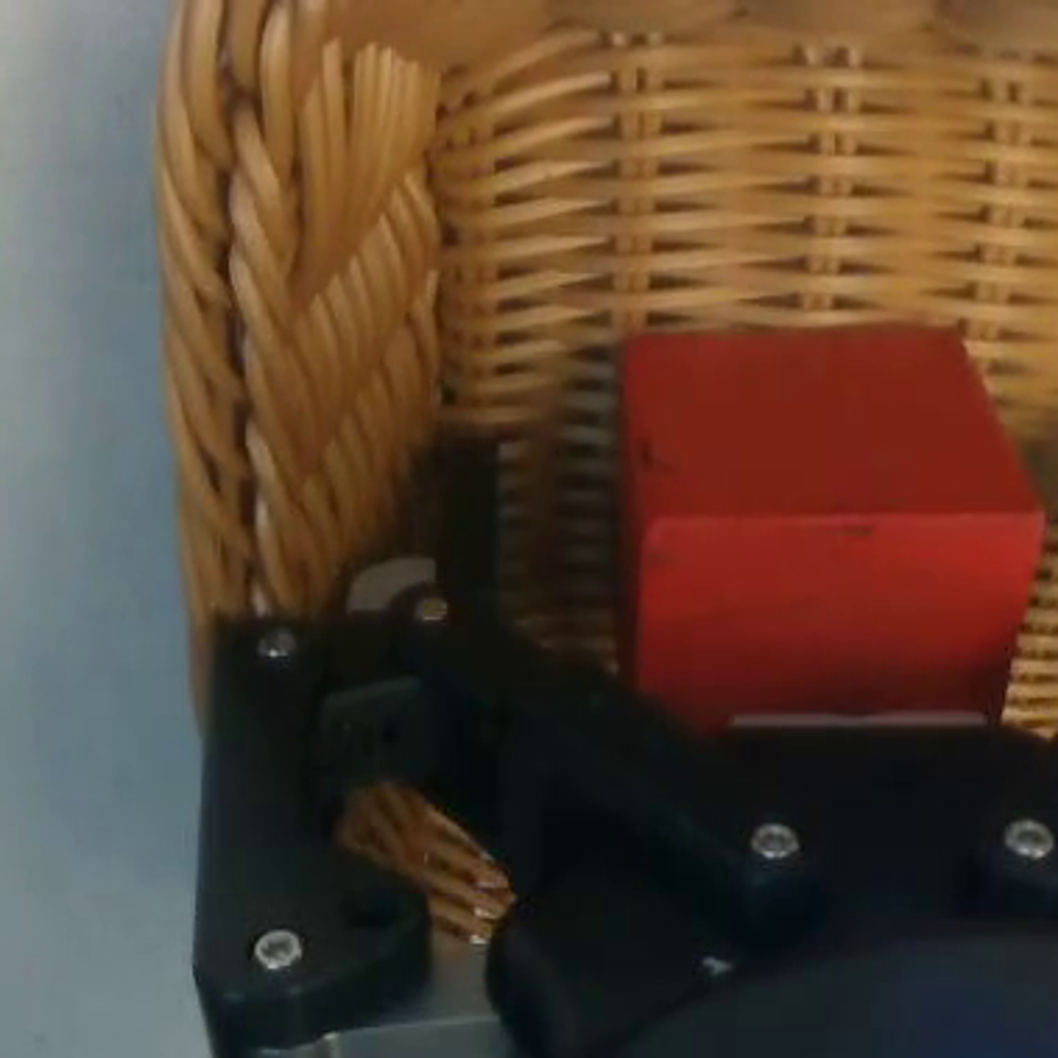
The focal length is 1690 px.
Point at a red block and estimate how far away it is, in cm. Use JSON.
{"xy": [833, 517], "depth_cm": 19.9}
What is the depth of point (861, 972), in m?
0.119
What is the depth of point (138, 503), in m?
0.272
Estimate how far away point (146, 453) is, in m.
0.266
